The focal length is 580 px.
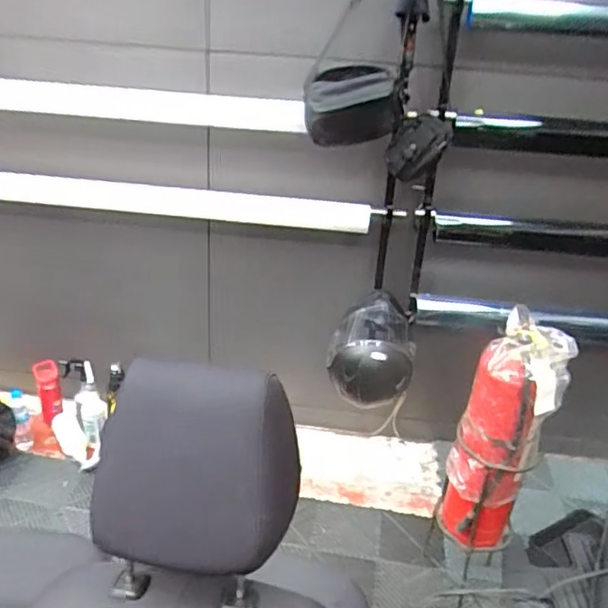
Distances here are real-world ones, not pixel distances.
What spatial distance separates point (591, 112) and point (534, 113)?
14.2 centimetres

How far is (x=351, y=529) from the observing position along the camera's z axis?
177.4cm

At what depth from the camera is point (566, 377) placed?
1.303 meters

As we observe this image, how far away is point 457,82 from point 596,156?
0.467 metres

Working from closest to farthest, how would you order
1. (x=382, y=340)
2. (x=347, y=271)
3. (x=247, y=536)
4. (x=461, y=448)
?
1. (x=247, y=536)
2. (x=461, y=448)
3. (x=382, y=340)
4. (x=347, y=271)

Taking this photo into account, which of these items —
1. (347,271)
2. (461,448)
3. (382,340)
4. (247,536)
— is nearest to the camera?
(247,536)

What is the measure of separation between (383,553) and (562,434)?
0.850 metres

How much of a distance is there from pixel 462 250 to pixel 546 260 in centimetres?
25.3

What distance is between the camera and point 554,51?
1444 mm

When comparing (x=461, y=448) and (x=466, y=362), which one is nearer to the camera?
(x=461, y=448)

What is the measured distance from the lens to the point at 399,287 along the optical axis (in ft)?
6.812

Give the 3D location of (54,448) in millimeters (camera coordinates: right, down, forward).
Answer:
(-867, 503, 2011)

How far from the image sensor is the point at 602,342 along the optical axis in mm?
1818

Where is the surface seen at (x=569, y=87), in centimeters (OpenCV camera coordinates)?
(68.9, -56.3, 150.1)

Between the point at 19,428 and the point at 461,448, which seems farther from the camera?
the point at 19,428

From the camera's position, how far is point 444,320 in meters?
1.916

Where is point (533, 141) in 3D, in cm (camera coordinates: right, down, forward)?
(64.9, -46.0, 163.5)

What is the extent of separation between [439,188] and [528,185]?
26.4 centimetres

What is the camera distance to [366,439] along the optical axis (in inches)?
85.75

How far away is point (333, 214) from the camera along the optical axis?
168.4 centimetres

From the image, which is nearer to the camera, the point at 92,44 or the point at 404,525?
the point at 92,44

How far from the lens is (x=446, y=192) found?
6.086ft

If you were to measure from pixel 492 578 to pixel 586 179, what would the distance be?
1.196 meters
